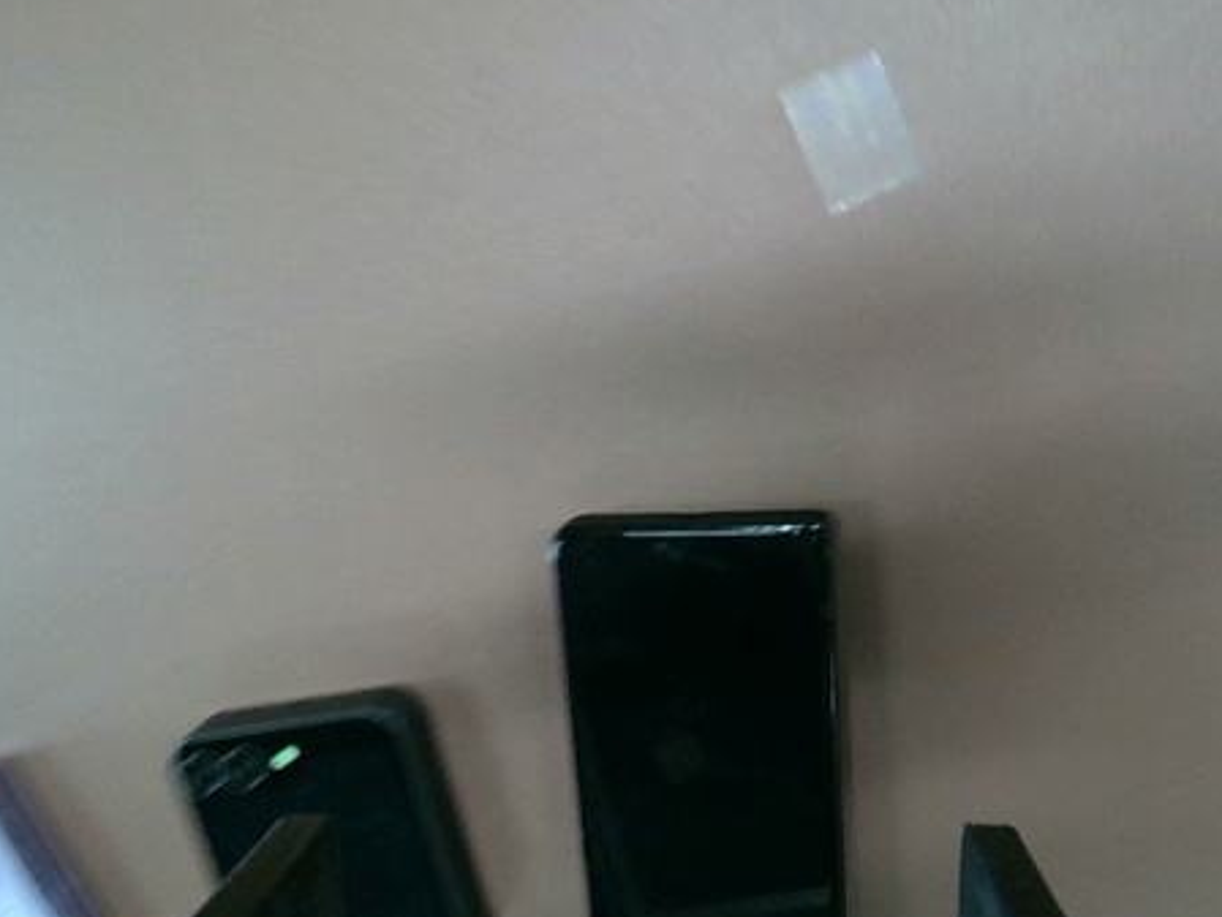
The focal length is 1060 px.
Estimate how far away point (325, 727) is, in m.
0.28
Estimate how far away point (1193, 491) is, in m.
0.25
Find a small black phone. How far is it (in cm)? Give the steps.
Location: (695, 613)
Opposite edges: (578, 790), (839, 780)
Size in pixels = √((839 - 578)² + (790 - 780)²) = 261 px
Physical size ≈ 6.9 cm
Depth = focal length · physical size / size in pixels = 1060 · 6.9 / 261 = 28.0 cm
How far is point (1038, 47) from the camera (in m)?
0.23
